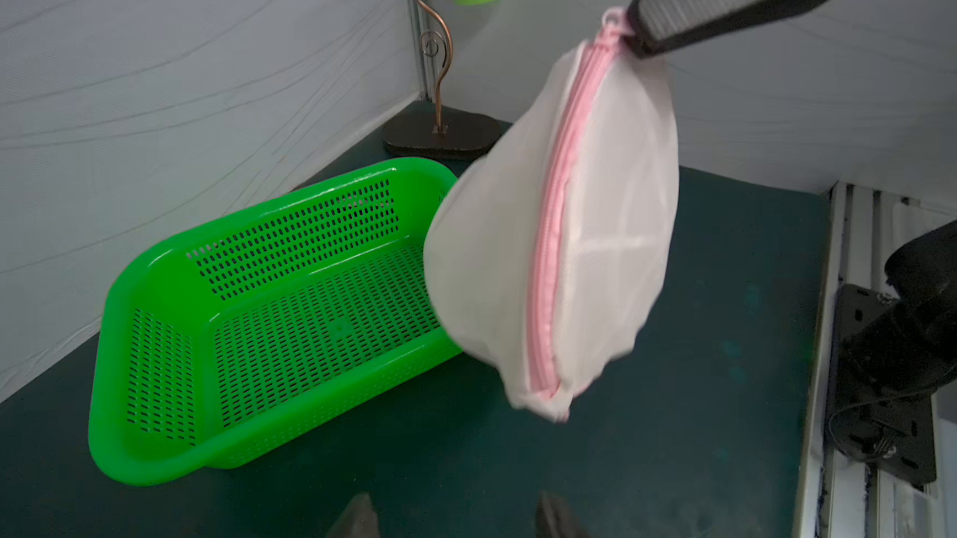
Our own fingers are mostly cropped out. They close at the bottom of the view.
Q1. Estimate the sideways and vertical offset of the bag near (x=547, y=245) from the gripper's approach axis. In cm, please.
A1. right: 2.9 centimetres, up: 5.0 centimetres

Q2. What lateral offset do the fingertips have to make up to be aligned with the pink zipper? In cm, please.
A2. right: 4.9 centimetres

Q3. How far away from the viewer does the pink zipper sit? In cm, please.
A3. around 12.4 centimetres

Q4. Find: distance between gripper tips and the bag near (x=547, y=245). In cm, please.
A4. around 8.0 centimetres

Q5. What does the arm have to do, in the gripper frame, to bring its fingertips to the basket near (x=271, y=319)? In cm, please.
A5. left: 22.2 centimetres, down: 12.3 centimetres, forward: 32.5 centimetres

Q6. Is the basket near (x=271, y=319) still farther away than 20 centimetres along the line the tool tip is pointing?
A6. yes

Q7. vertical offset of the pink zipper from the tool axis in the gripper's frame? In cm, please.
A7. up: 10.4 centimetres

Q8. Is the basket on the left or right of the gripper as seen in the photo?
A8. left

